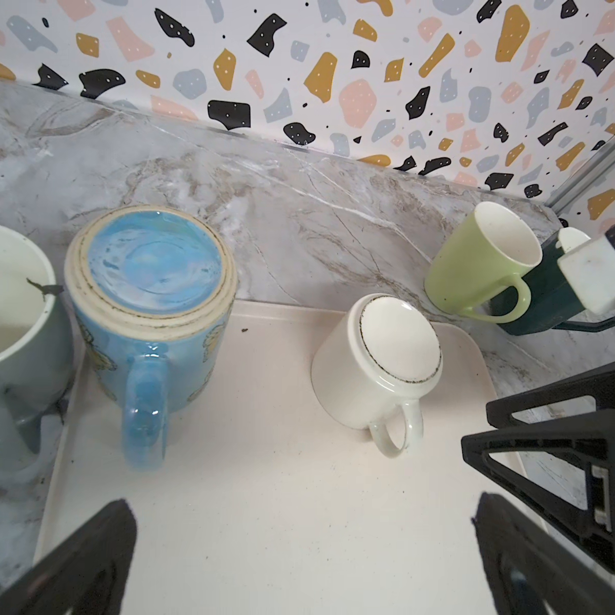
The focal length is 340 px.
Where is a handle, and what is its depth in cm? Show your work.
Position in the image: (145, 408)
Edge pixels: (145, 355), (145, 469)
Apparent span = 469 - 355 = 114 px
Physical span: about 5.6 cm
Distance = focal length * physical span / apparent span = 340 * 5.6 / 114 = 16.7 cm
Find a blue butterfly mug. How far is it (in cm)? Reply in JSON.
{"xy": [151, 278], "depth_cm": 17.2}
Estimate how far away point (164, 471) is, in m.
0.23
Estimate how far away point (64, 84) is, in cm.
39.1
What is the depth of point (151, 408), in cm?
16.4
